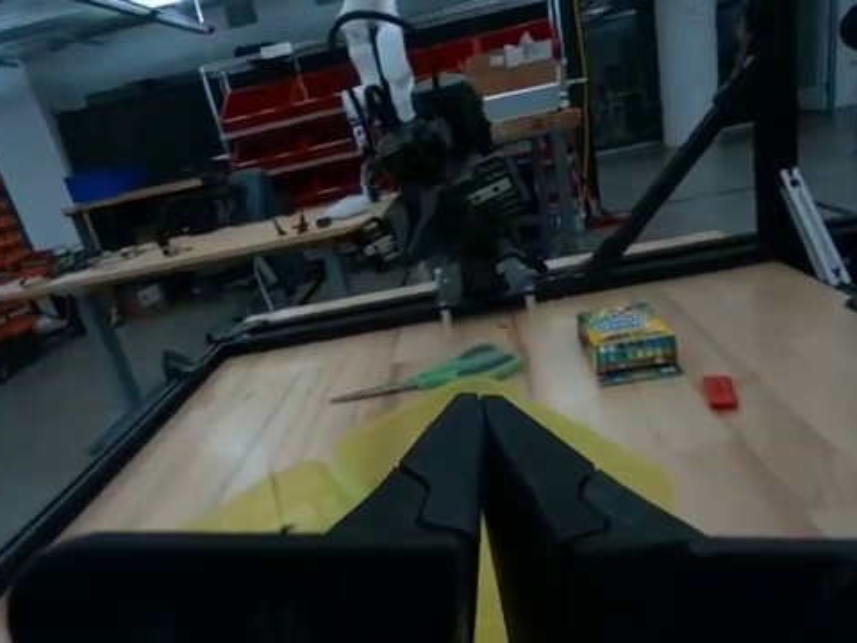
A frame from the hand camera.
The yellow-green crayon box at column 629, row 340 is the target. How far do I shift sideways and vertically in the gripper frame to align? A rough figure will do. 16 centimeters to the right, 13 centimeters down
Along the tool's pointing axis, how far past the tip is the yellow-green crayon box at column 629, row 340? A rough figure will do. about 39 centimeters
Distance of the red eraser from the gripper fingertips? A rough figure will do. about 41 centimeters
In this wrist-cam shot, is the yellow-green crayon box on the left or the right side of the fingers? right
